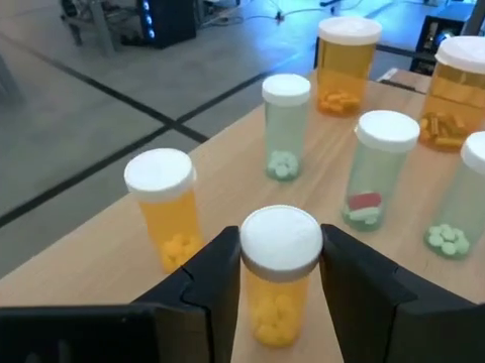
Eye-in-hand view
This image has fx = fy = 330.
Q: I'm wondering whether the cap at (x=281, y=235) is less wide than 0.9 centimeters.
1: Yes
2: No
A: 2
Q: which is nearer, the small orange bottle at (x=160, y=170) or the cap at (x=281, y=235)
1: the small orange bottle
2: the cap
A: 2
